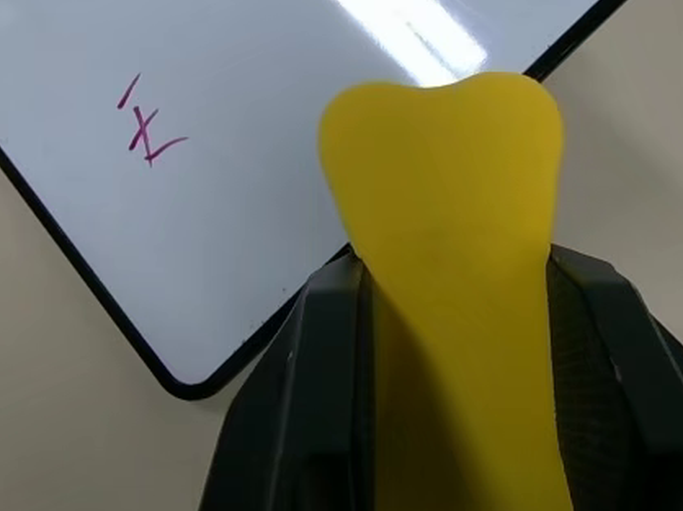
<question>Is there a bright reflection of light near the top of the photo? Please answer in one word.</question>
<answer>Yes</answer>
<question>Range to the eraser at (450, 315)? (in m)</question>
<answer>About 0.091 m.</answer>
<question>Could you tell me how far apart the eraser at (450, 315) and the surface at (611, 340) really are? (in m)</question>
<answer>0.026 m</answer>
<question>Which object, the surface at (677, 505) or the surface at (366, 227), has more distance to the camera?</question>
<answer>It's the surface at (366, 227).</answer>
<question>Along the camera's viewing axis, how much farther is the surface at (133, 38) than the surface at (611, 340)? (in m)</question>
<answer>Around 0.149 m, I think.</answer>
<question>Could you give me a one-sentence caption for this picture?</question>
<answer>A black gripper holds a yellow object over a whiteboard with a few reddish pen marks.</answer>
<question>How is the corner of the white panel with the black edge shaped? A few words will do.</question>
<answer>Rounded, not sharply pointed</answer>
